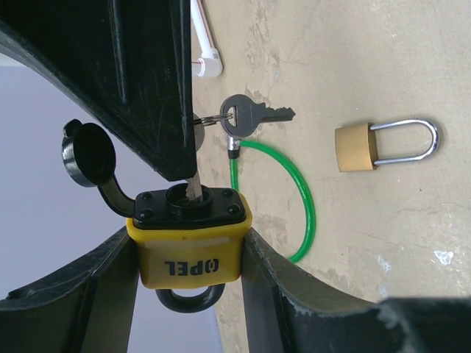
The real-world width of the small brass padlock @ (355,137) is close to 0.046m.
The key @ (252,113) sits 0.140m from the camera.
